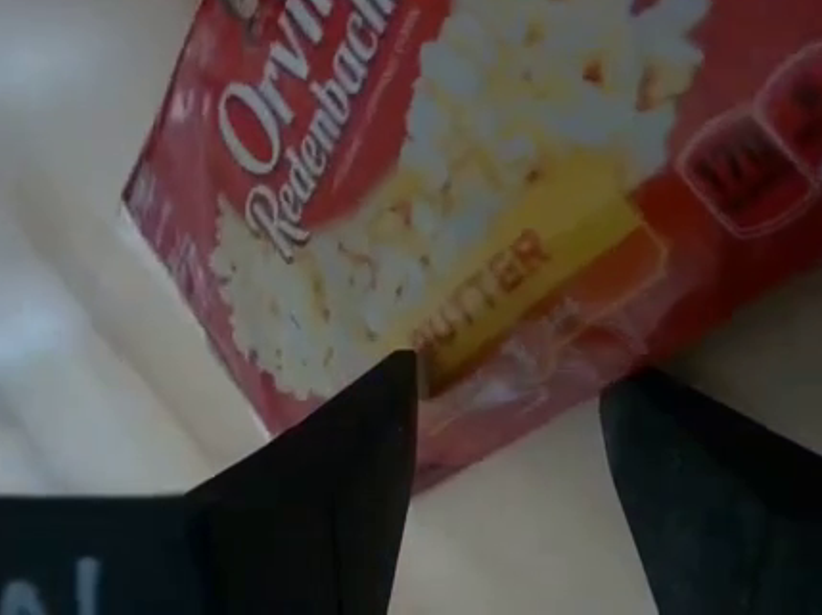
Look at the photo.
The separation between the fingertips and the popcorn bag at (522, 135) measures 1.7 in.
